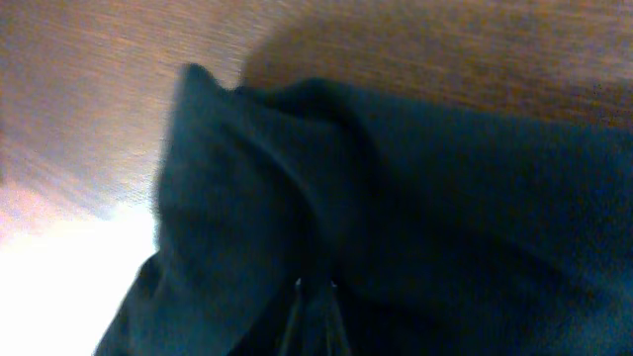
What's the front-to-back distance from the surface at (x=627, y=241) to the surface at (x=453, y=245), relative to the camera?
=> Approximately 21 mm
What's the front-to-back distance from the surface at (x=579, y=297) to the surface at (x=17, y=222), relative to the camera?
=> Approximately 191 mm
What's the range from the camera to the surface at (x=603, y=266)?
=> Approximately 71 mm
Please report the distance between the lens and the surface at (x=505, y=113).
=> Approximately 75 mm
Is the surface at (x=578, y=241) less than 60 mm away from where the picture was taken? Write 1 for yes and 0 for no.
=> 0
